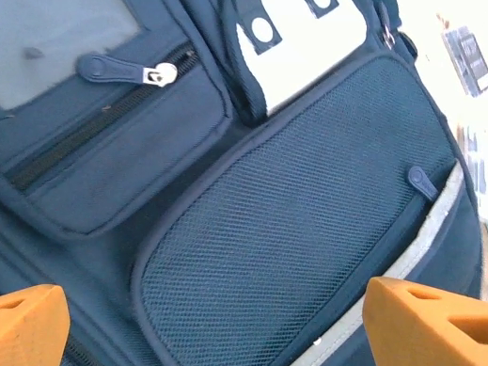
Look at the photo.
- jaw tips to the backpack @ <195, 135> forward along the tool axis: 115 mm
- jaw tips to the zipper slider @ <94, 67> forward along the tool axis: 113 mm
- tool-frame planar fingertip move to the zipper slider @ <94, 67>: 60 mm to the left / 36 mm up
